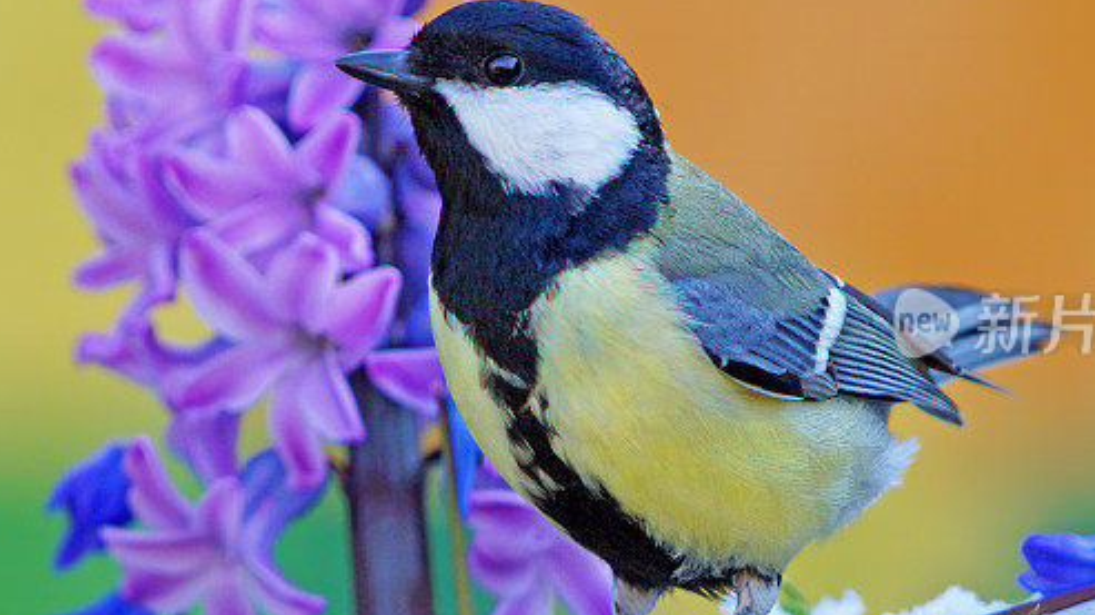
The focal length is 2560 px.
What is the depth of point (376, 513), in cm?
37.5
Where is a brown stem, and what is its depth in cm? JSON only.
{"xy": [389, 545], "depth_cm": 37.4}
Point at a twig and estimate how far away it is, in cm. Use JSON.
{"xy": [1080, 596], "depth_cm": 34.5}
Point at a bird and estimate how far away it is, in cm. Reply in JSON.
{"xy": [651, 325], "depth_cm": 35.4}
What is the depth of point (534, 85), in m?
0.361
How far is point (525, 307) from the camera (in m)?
0.353
